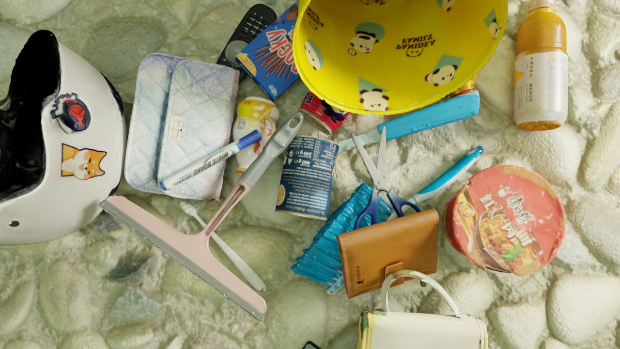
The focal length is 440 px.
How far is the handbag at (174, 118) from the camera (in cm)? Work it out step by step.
Opposite edges: (190, 59), (169, 196)
True size across the view ≈ 19.2 cm
Size in pixels = √((190 − 169)² + (196 − 59)²) = 139 px
Distance from the camera = focal length × true size ÷ size in pixels = 440 × 19.2 ÷ 139 = 60.8 cm
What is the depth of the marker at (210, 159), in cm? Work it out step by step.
Opposite edges: (161, 187), (260, 133)
True size across the view ≈ 15.0 cm
Size in pixels = √((260 − 161)² + (187 − 133)²) = 113 px
Distance from the camera = focal length × true size ÷ size in pixels = 440 × 15.0 ÷ 113 = 58.4 cm
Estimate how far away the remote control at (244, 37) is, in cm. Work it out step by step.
Opposite edges: (266, 5), (232, 67)
True size across the view ≈ 10.9 cm
Size in pixels = √((266 − 232)² + (67 − 5)²) = 71 px
Distance from the camera = focal length × true size ÷ size in pixels = 440 × 10.9 ÷ 71 = 67.5 cm
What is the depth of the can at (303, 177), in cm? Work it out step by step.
Opposite edges: (314, 137), (300, 216)
True size across the view ≈ 11.3 cm
Size in pixels = √((314 − 300)² + (216 − 137)²) = 80 px
Distance from the camera = focal length × true size ÷ size in pixels = 440 × 11.3 ÷ 80 = 62.1 cm
